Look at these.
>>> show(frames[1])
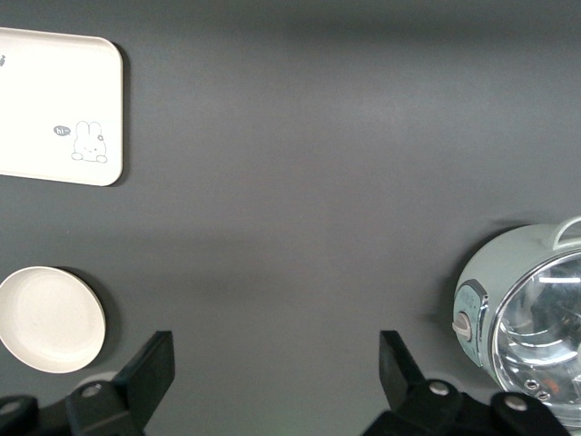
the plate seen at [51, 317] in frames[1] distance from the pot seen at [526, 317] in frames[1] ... 79.4 cm
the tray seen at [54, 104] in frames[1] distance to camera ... 54.9 cm
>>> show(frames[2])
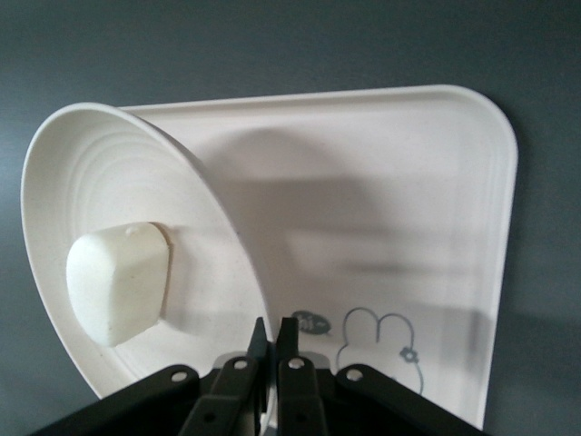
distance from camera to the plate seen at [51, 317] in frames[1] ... 62.6 cm
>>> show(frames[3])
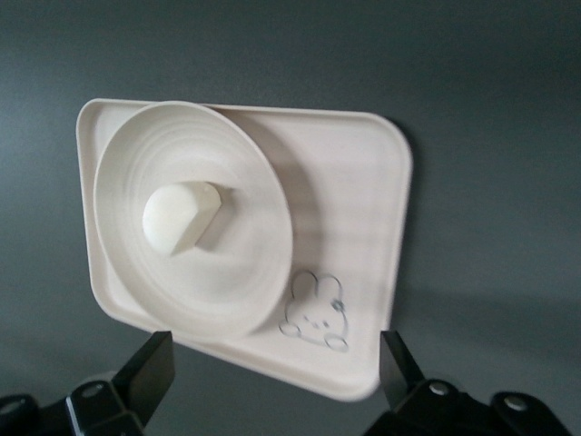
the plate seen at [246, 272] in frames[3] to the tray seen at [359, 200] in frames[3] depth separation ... 5.2 cm
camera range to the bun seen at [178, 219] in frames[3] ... 26.5 cm
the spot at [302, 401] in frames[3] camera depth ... 31.1 cm
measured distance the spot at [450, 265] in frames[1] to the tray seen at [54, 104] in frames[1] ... 67.9 cm
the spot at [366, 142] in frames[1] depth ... 53.0 cm
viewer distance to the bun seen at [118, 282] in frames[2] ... 17.2 cm
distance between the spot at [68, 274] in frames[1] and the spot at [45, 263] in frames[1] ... 5.7 cm
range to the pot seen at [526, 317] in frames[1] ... 52.5 cm
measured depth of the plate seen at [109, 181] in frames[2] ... 18.8 cm
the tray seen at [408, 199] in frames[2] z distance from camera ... 18.4 cm
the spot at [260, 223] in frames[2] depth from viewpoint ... 23.0 cm
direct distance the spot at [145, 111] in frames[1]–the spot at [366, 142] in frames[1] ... 34.4 cm
